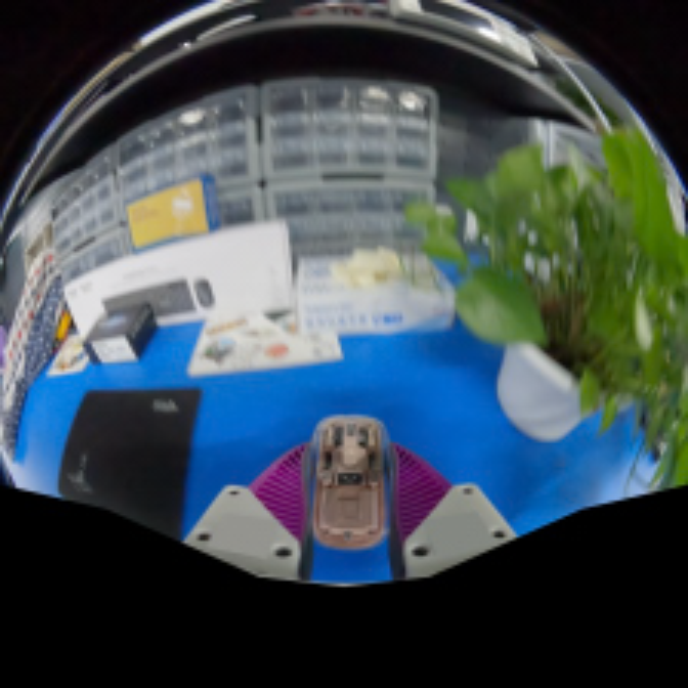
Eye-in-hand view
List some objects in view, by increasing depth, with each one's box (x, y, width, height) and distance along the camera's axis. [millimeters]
- yellow and blue box: [126, 175, 95, 74]; 300 mm
- illustrated paper card: [187, 316, 154, 59]; 368 mm

